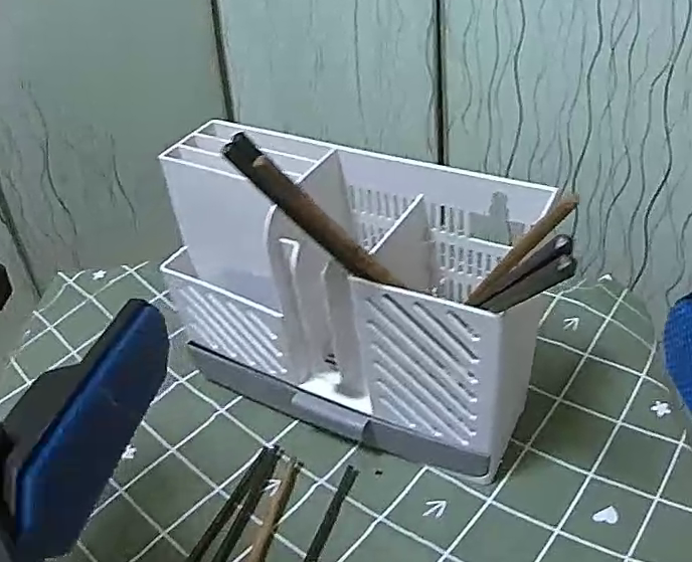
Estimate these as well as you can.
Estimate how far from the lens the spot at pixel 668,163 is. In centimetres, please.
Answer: ~58 centimetres
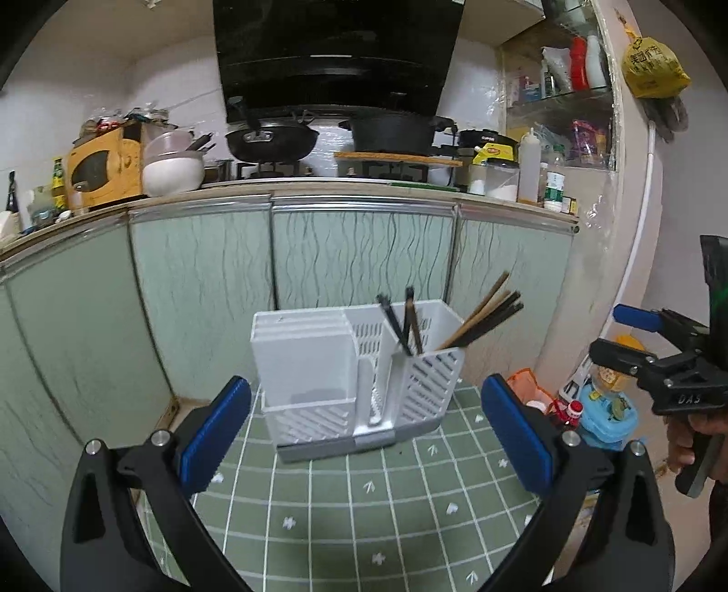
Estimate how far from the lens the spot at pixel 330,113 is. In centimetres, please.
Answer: ~97 centimetres
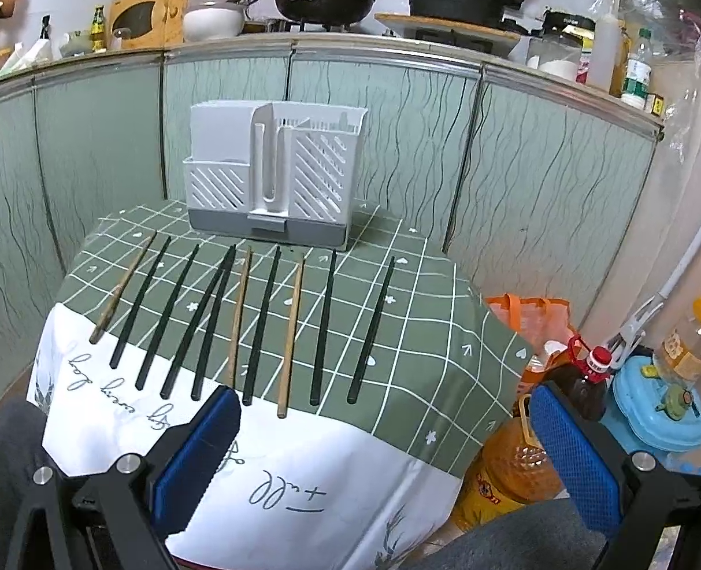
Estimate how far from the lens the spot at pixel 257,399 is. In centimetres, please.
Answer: ~27 centimetres
